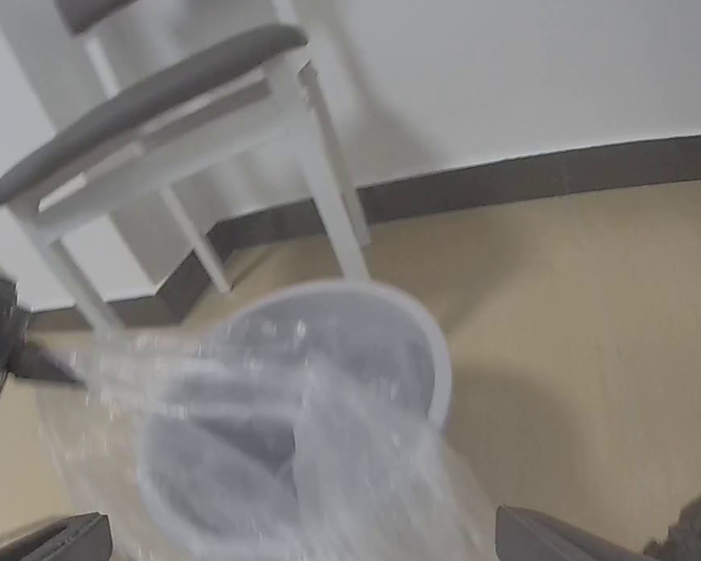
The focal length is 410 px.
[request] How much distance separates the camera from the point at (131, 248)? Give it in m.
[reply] 0.771
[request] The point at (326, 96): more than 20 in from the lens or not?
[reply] yep
